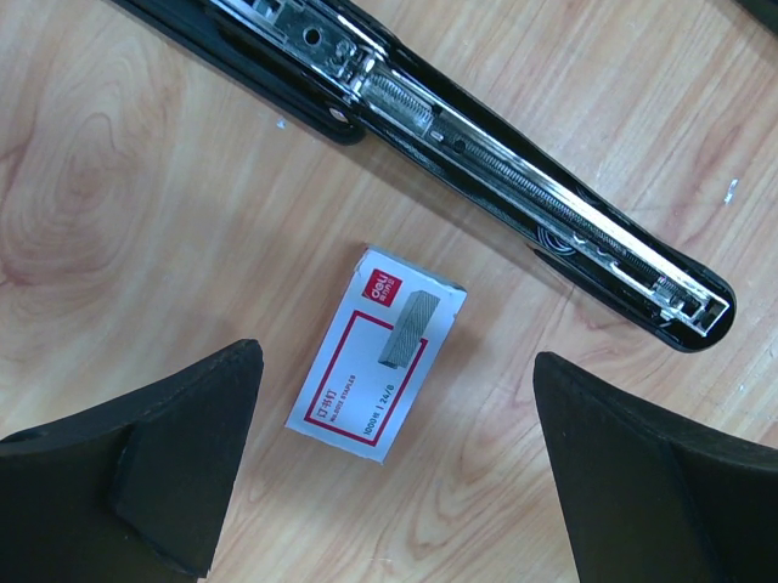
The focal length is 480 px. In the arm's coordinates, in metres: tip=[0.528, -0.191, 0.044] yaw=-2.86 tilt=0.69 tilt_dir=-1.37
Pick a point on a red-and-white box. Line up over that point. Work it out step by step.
Red-and-white box: pixel (398, 310)
Spot straight below the gripper: (392, 346)
Error right in the picture ≈ 0.000 m
Error up in the picture ≈ 0.012 m
Picture right, in the arm's axes = (cos(yaw), sin(yaw)) = (cos(-2.86), sin(-2.86)) = (-0.961, -0.278)
Picture up, in the arm's axes = (-sin(yaw), cos(yaw)) = (0.278, -0.961)
Move = error right * picture right + error up * picture up = 0.000 * (-0.961, -0.278) + 0.012 * (0.278, -0.961) = (0.003, -0.012) m
Goal = tip + move = (0.528, -0.191) + (0.003, -0.012) = (0.531, -0.203) m
Length of the move = sqrt(0.003^2 + (-0.012)^2) = 0.012 m
Lined up before the move (within 0.02 m)? 0.012 < 0.02, so yes
